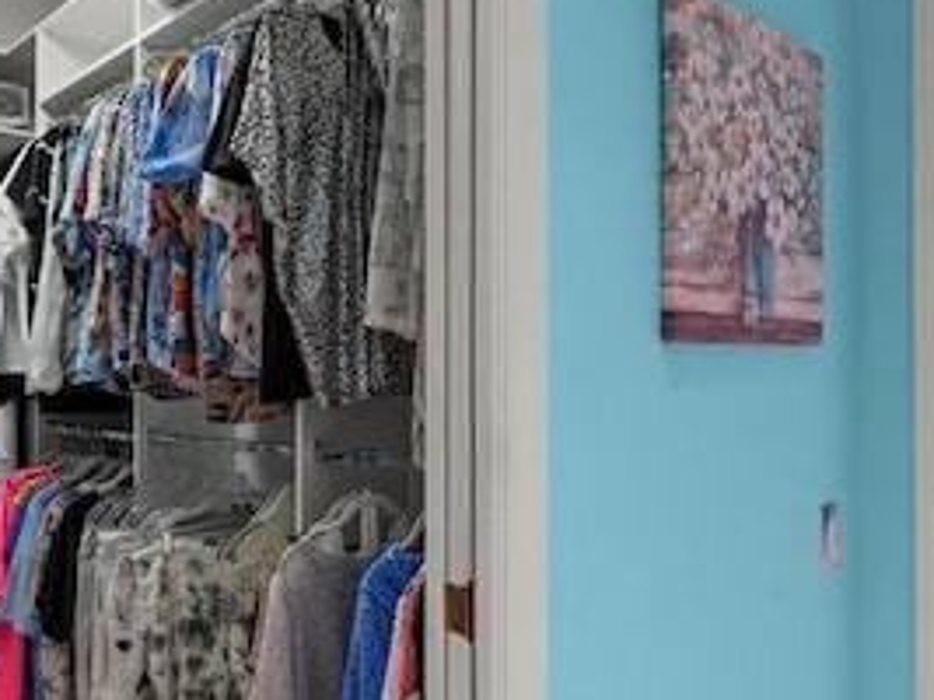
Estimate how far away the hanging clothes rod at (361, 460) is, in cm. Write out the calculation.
Opposite edges: (314, 452), (421, 463)
Actual size ≈ 22.4 cm
Size in pixels = √((421 - 314)² + (463 - 452)²) = 108 px
Focal length ≈ 910 px
Depth = focal length × actual size / size in pixels = 910 × 22.4 / 108 = 188.7 cm
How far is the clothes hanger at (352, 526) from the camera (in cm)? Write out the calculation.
Opposite edges: (298, 542), (393, 501)
Actual size ≈ 21.3 cm
Size in pixels = √((393 - 298)² + (542 - 501)²) = 103 px
Depth = focal length × actual size / size in pixels = 910 × 21.3 / 103 = 188.2 cm
